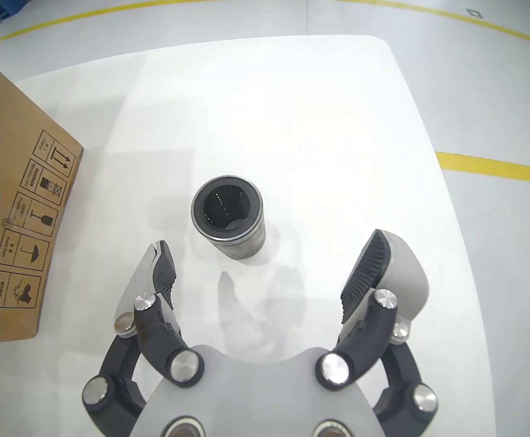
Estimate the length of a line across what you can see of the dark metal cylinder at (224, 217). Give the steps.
Actual span ≈ 5.0 cm
Endpoints: (192, 221), (263, 214)
Apparent span = sqrt((263 - 192)^2 + (221 - 214)^2) = 71 px
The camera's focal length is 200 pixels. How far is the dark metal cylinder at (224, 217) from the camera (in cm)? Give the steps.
Depth = focal length * actual span / apparent span = 200 * 5.0 / 71 = 14.1 cm
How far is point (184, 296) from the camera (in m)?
0.19
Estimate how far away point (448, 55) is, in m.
1.24
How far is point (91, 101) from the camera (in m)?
0.28
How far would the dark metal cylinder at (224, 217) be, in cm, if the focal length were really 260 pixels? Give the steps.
Depth = focal length * actual span / apparent span = 260 * 5.0 / 71 = 18.3 cm
